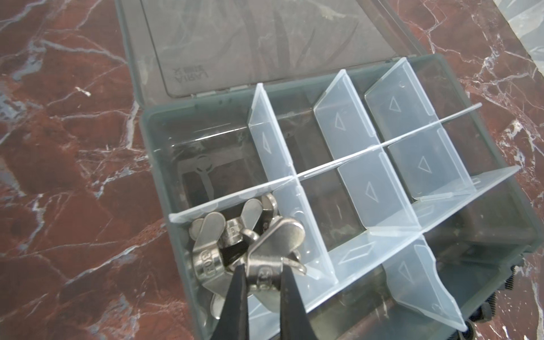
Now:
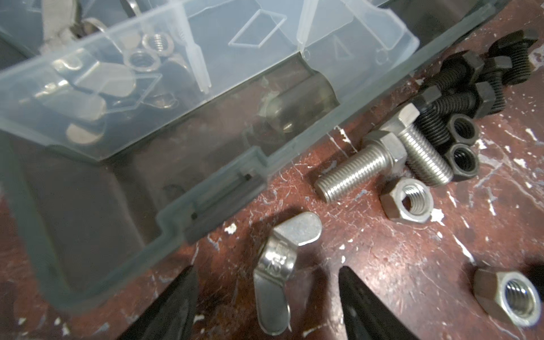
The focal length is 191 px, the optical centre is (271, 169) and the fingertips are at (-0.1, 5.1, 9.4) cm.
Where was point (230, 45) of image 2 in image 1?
[343, 264]
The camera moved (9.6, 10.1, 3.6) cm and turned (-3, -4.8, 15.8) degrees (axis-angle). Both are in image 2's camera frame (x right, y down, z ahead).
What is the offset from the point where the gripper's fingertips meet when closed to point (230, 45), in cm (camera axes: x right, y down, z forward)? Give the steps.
Same point in image 1: (343, 264)
Lens distortion: small, but non-square pixels can throw off triangulation
Depth ≈ 9.8 cm
Right of the camera ≈ -2.1 cm
Down from the camera ≈ -5.9 cm
From the fingertips = (right, down, depth) − fingertips = (-2.1, -5.9, 9.8) − (-0.1, 5.1, 9.4) = (-2.0, -11.0, 0.4) cm
Would closing now pinch that exact spot? no
